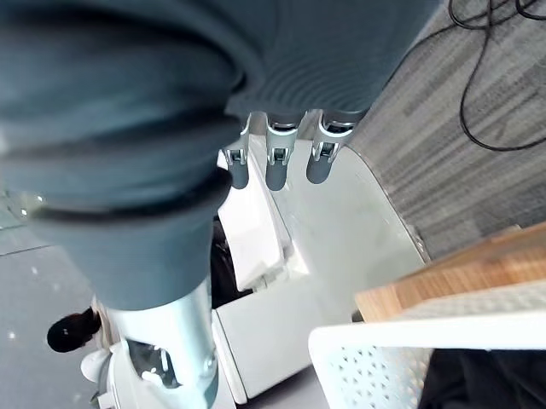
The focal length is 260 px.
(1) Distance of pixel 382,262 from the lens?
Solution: Approx. 24.7 inches
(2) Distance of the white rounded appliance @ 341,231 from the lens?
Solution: Approx. 24.6 inches
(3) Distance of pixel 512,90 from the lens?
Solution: Approx. 19.1 inches
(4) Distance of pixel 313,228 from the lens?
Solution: Approx. 23.5 inches
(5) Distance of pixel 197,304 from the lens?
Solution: Approx. 2.9 inches
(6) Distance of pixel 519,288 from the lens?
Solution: Approx. 7.2 inches
